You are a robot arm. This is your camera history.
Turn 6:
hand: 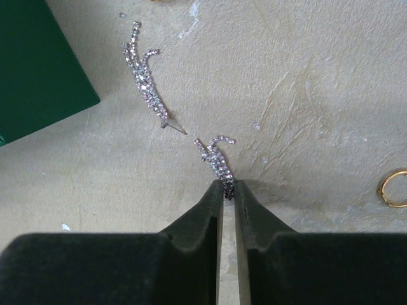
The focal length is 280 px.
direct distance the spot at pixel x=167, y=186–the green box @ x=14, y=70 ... 3 in
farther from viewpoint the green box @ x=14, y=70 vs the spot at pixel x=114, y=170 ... The spot at pixel x=114, y=170
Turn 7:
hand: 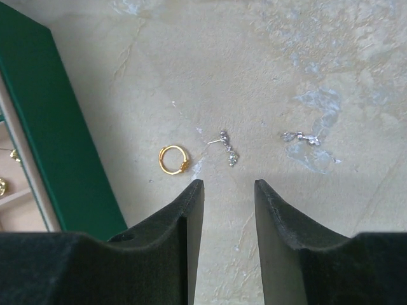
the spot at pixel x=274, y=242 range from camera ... 3 in
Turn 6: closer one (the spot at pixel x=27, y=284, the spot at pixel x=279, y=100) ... The spot at pixel x=27, y=284
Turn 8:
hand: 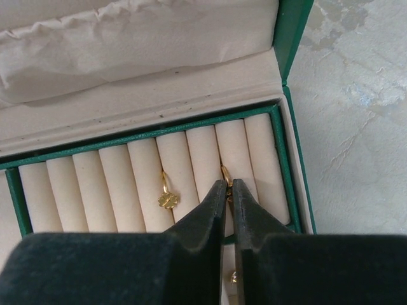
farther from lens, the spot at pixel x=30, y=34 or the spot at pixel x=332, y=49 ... The spot at pixel x=332, y=49
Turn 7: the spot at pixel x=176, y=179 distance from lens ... 8 in
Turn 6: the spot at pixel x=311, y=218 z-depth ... 6 in
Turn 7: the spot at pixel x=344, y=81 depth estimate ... 7 in
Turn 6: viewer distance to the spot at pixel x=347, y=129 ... 5 in
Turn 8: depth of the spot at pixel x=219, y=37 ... 5 in
